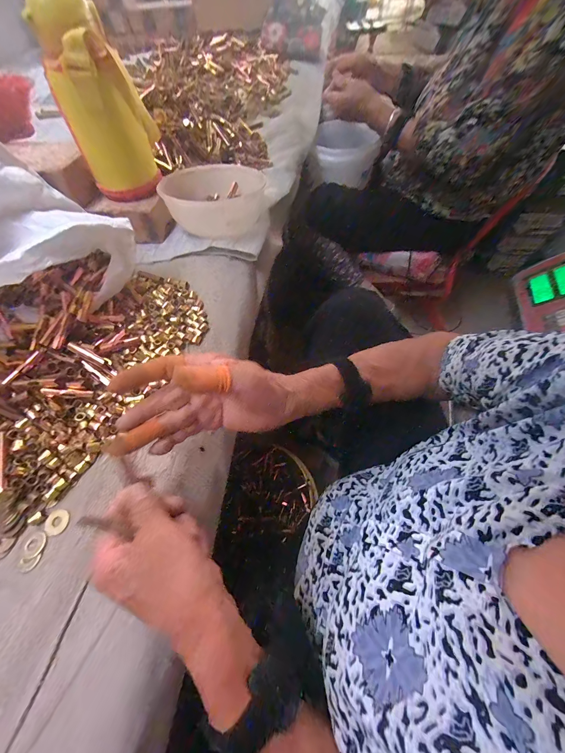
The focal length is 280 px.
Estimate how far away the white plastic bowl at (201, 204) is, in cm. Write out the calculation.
Edge pixels: (159, 196), (266, 196)
Actual size ≈ 16.6 cm
Size in pixels = 266 - 159 = 107 px
Depth = focal length * actual size / size in pixels = 280 * 16.6 / 107 = 43.4 cm
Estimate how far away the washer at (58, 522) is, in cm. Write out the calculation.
Edge pixels: (57, 509), (57, 536)
Actual size ≈ 2.4 cm
Size in pixels = 536 - 509 = 27 px
Depth = focal length * actual size / size in pixels = 280 * 2.4 / 27 = 24.9 cm
